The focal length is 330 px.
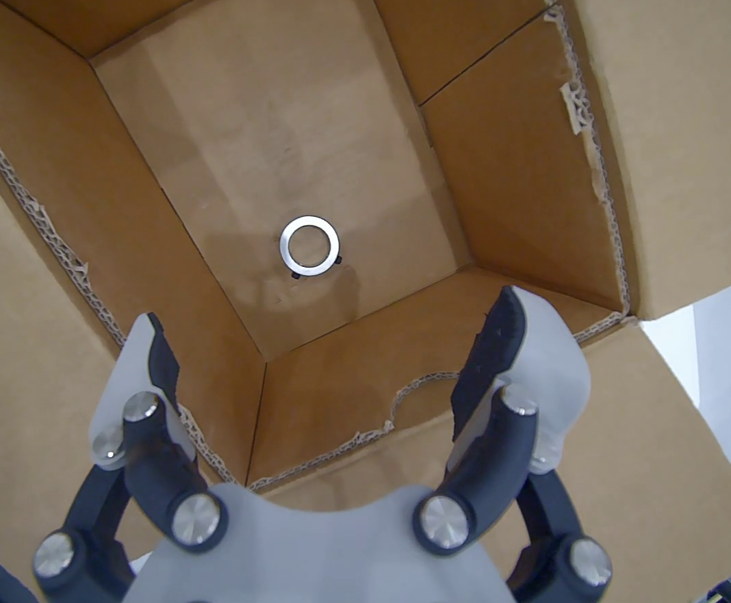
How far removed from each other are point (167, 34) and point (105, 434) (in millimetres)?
286

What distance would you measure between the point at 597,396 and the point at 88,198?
272 millimetres

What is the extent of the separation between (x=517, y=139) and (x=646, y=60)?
2.63 inches

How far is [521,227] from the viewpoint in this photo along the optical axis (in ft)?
0.743

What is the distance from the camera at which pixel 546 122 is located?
16.2 cm

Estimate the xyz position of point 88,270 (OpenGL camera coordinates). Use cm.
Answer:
(-11.8, 1.3, -12.6)

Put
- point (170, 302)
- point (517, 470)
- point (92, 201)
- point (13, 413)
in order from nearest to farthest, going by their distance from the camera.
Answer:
point (517, 470) → point (13, 413) → point (92, 201) → point (170, 302)

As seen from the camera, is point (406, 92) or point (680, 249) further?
point (406, 92)

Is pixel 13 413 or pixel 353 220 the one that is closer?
pixel 13 413

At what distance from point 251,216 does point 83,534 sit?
9.56 inches

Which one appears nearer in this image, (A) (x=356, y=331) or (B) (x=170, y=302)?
(B) (x=170, y=302)

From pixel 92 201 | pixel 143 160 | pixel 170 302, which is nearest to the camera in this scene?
pixel 92 201

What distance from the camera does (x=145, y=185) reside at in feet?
0.724

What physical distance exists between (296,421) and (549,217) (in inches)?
7.80

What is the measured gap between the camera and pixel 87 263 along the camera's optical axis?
128 millimetres

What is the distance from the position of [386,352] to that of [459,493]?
0.569ft

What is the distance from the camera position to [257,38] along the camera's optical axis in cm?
23.1

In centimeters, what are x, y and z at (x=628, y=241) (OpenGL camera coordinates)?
(12.5, 2.8, -15.9)

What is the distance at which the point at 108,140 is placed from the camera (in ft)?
0.634

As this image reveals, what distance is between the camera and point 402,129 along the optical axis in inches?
10.68

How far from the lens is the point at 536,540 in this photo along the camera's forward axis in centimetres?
7.2

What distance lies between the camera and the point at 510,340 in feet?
0.278

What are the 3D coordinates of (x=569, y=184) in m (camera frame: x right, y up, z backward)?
(0.103, 0.059, -0.169)
